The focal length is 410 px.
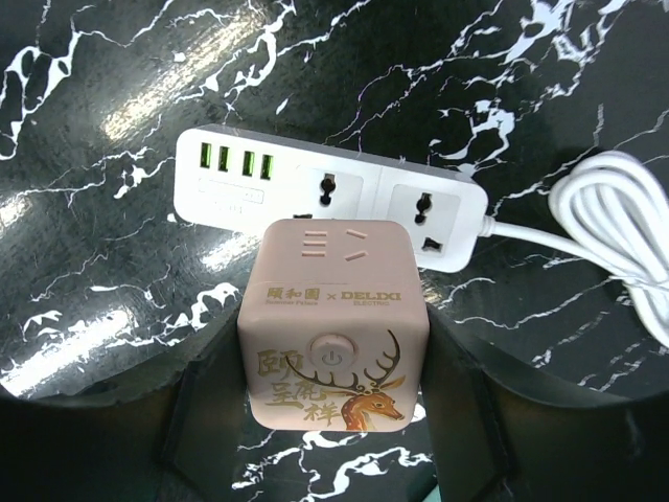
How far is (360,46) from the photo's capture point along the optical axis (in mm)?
210

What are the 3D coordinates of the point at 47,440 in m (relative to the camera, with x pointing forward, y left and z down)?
(0.047, 0.034, 0.021)

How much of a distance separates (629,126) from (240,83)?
0.688 feet

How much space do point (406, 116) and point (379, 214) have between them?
0.189 feet

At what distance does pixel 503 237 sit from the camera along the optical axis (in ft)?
0.793

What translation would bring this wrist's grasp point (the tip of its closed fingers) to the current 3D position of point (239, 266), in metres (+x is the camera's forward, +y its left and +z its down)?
(0.108, 0.060, -0.013)

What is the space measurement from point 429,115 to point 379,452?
23.9cm

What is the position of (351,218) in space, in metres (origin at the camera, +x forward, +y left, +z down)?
(0.211, -0.007, -0.019)

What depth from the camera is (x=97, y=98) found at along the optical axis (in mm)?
226

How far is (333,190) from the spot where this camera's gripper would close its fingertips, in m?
0.078

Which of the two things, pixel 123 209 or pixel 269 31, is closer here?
pixel 269 31

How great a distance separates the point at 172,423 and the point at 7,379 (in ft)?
1.046

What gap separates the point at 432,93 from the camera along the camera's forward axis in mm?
216

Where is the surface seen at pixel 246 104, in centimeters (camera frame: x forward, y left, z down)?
(22.3, 5.1, -8.3)

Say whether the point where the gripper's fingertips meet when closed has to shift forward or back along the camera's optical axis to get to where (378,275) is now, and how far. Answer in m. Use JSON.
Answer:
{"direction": "back", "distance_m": 0.023}

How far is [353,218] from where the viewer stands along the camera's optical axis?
21.1 centimetres

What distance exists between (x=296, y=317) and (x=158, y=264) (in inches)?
7.09

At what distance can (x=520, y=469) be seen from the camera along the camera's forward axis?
2.49 inches

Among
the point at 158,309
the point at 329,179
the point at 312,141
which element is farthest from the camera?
the point at 158,309

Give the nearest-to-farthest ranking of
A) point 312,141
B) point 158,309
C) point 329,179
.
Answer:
point 329,179, point 312,141, point 158,309

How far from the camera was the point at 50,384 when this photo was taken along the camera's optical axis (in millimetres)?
300

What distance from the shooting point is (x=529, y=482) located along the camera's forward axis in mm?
63

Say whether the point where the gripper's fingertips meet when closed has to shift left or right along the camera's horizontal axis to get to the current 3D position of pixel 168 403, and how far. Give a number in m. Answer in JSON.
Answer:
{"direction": "left", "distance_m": 0.028}

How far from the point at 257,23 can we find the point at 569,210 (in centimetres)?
18.8

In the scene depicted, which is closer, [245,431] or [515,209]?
[515,209]

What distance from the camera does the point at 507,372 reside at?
8.1 centimetres
